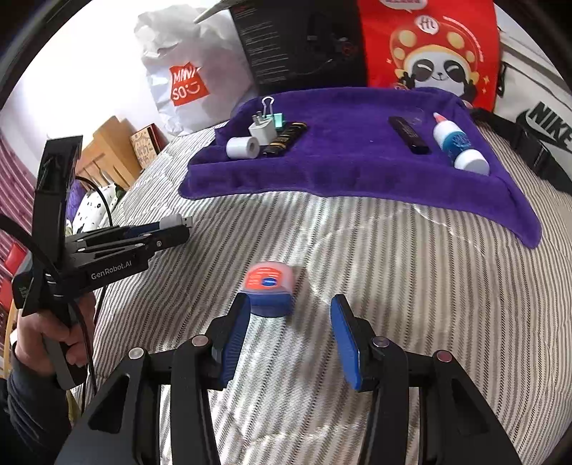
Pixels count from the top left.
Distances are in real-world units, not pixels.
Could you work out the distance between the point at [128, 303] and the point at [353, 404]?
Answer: 22.6cm.
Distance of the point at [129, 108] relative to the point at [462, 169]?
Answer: 96.9cm.
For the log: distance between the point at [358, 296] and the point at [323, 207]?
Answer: 8.5cm.
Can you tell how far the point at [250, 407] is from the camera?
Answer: 10.9cm.
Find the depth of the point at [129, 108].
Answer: 54.7cm.
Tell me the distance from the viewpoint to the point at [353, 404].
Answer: 9.8cm.
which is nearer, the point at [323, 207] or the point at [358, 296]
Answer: The point at [358, 296].
